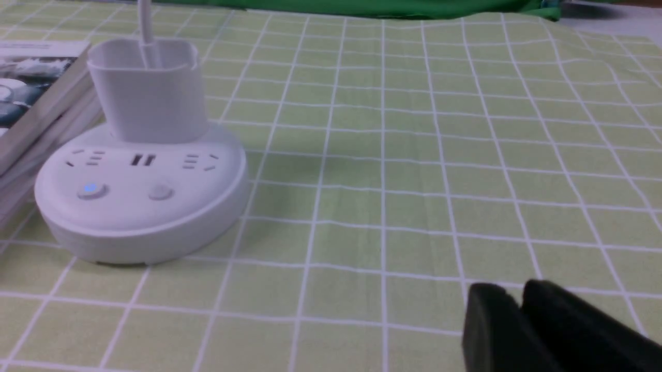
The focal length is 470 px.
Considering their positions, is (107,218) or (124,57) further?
(124,57)

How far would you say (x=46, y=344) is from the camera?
0.252 metres

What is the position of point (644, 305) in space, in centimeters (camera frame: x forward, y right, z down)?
(29.4, 18.9, 6.9)

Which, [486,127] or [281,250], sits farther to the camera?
[486,127]

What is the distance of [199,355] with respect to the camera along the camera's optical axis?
0.829 feet

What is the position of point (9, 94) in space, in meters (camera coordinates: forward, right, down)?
(0.367, -0.259, -0.078)

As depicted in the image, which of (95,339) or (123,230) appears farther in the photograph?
(123,230)

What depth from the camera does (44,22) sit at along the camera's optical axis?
1.848ft

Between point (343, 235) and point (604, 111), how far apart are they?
322 mm

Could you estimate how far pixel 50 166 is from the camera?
1.037 ft

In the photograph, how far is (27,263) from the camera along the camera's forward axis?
11.50 inches

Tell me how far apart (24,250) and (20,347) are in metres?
0.075

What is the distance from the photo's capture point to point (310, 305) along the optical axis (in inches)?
11.04

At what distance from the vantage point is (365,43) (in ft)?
1.881

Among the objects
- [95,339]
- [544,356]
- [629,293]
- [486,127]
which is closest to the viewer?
[544,356]

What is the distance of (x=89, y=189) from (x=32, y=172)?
9.1 cm

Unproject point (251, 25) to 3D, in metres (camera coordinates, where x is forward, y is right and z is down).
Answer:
(0.596, -0.113, -0.215)

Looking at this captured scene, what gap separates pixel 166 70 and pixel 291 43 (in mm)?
281

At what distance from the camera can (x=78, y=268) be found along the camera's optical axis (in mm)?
292

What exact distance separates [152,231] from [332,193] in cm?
13.3

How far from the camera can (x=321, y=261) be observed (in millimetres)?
307

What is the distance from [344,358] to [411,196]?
0.147 meters

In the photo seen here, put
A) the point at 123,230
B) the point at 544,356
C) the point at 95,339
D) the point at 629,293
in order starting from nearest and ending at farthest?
the point at 544,356
the point at 95,339
the point at 123,230
the point at 629,293
